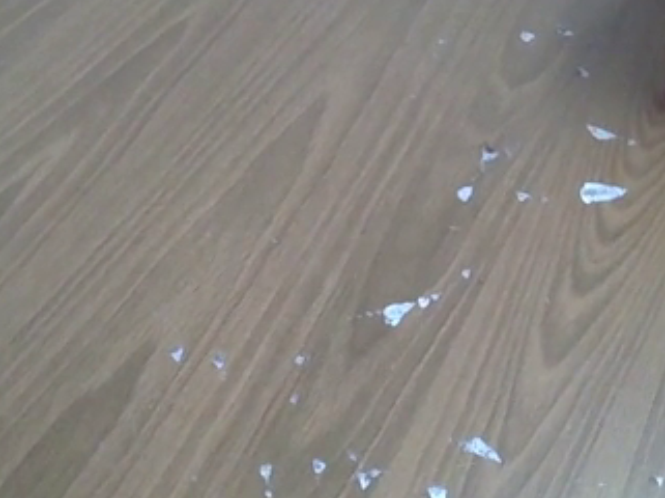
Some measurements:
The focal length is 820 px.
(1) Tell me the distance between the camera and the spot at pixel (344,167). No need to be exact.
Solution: 339 mm
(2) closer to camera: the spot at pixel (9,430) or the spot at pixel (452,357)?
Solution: the spot at pixel (9,430)
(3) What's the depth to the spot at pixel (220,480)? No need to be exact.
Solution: 260 mm
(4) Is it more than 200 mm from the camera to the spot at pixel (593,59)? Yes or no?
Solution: yes
